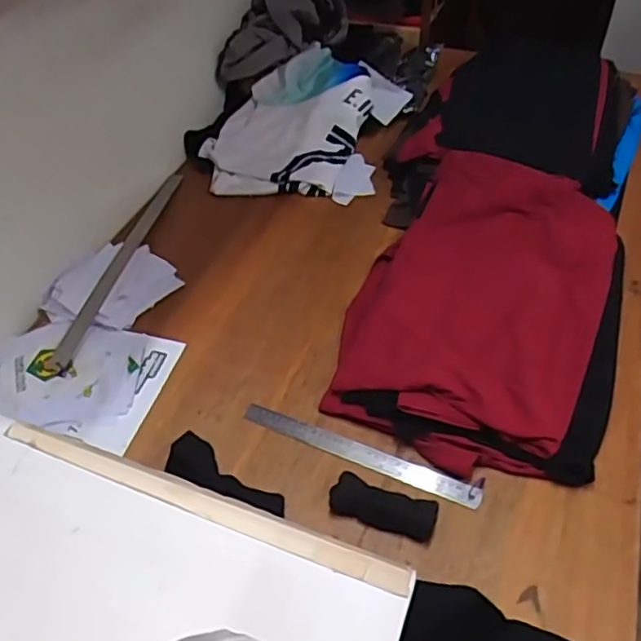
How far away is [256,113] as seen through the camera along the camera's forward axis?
129.2cm

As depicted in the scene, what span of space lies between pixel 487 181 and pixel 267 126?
47.6 cm

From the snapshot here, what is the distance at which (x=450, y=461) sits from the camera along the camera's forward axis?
80.9 centimetres

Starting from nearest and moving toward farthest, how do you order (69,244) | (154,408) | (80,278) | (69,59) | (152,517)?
(152,517)
(154,408)
(80,278)
(69,59)
(69,244)

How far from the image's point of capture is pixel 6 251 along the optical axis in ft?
4.119

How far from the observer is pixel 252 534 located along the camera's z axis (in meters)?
0.581

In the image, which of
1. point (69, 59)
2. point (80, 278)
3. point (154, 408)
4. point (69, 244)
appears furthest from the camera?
point (69, 244)

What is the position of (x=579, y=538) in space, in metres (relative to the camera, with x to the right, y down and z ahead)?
(0.303, 0.255, 0.741)

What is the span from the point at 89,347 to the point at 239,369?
226 millimetres

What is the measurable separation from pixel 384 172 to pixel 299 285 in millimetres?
332

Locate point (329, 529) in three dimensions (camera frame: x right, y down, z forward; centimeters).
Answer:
(1.0, 25.4, 77.0)

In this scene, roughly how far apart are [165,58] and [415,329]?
75.1 centimetres

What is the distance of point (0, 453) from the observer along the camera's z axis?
0.632m

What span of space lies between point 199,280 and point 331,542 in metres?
0.579

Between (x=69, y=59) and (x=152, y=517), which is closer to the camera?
(x=152, y=517)

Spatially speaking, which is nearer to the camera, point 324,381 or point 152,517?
point 152,517

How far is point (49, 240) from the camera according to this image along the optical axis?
126.4 centimetres

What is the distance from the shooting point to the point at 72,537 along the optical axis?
57.9 cm

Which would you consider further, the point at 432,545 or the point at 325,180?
the point at 325,180

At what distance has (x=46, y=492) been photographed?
60.6 cm

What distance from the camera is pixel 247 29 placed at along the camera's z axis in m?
1.308

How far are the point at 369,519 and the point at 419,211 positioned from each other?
0.576 m

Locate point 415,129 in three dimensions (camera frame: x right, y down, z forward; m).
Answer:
(0.179, -0.359, 1.190)
